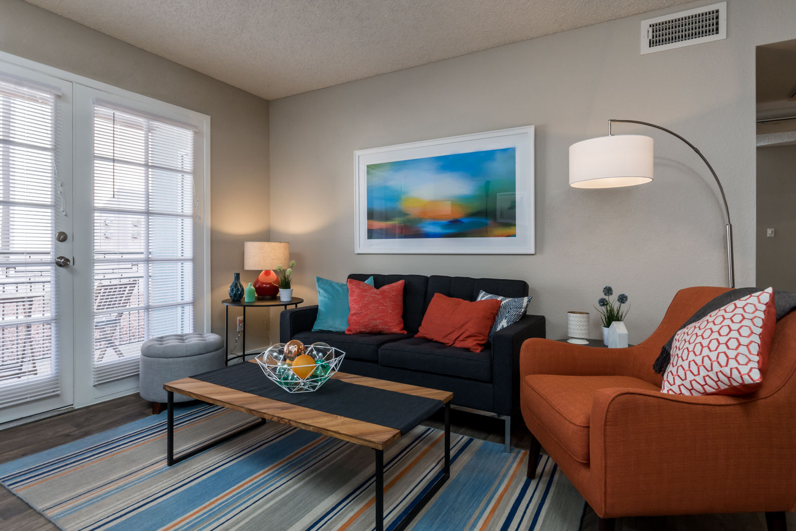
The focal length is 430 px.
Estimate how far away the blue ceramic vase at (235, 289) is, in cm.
374.2
